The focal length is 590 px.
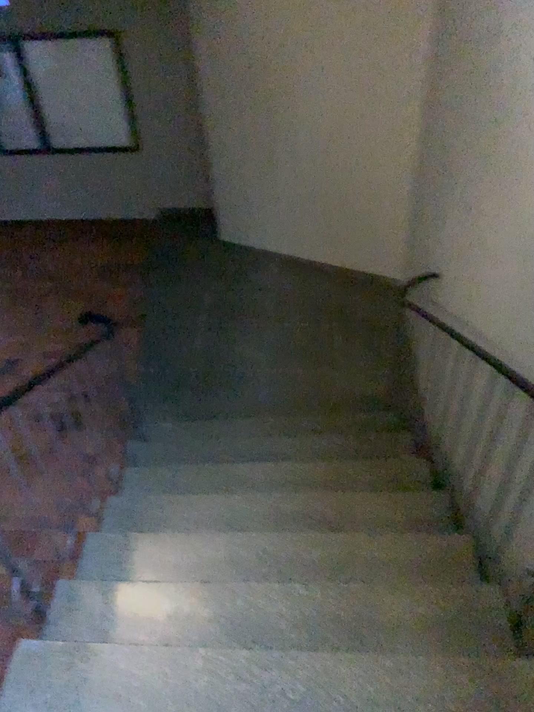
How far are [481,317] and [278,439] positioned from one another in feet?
4.60

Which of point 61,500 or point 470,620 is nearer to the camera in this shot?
point 470,620

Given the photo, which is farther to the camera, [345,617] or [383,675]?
[345,617]

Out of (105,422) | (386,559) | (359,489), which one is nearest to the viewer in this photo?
(386,559)

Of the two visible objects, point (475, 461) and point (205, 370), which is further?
point (205, 370)

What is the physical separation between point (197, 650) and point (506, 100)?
2.59m

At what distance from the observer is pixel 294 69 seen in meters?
4.59

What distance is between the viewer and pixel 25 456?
435cm

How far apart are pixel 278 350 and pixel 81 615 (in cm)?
301

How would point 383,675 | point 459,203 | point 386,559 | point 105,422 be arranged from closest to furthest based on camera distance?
point 383,675
point 386,559
point 459,203
point 105,422

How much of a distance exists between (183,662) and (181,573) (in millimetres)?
485

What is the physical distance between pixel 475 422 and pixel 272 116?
3212 mm

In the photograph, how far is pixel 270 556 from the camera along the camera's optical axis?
240 centimetres

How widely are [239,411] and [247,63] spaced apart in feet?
9.39

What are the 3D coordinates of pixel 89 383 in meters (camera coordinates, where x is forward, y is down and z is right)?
(4.96, 0.30, -1.48)

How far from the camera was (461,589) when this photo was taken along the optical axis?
2.20 meters

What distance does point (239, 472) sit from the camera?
3199mm

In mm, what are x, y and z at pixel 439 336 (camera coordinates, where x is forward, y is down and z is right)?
(4094, -82, 1201)

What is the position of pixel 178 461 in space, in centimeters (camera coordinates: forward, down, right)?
(338, 65, -50)

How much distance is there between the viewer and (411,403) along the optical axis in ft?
14.3

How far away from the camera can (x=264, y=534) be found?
2564mm

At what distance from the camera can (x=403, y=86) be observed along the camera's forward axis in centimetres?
428

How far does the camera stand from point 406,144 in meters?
4.53
